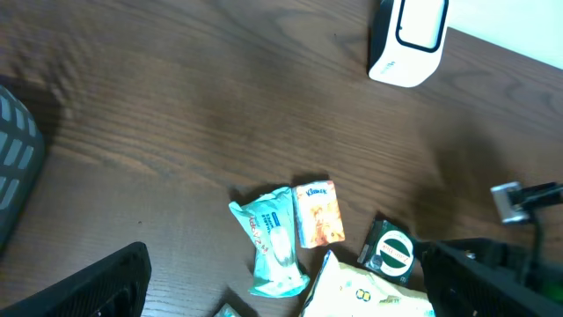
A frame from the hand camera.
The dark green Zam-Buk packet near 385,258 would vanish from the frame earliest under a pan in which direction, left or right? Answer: left
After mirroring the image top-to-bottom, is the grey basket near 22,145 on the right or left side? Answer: left
